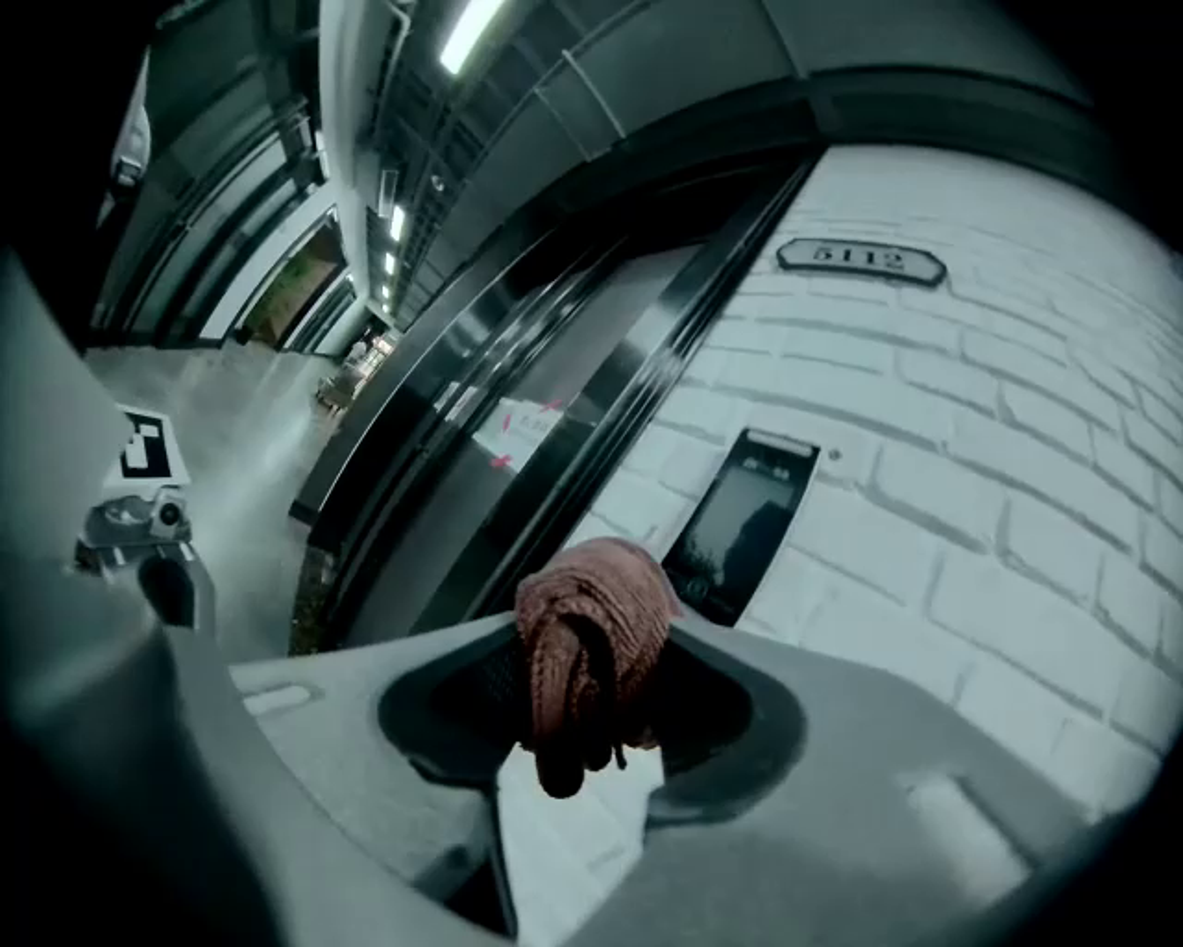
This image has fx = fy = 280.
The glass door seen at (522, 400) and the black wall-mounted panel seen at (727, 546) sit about 89.6 cm from each other.
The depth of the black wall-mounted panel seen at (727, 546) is 19.4 cm.
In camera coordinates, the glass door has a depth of 95.6 cm.
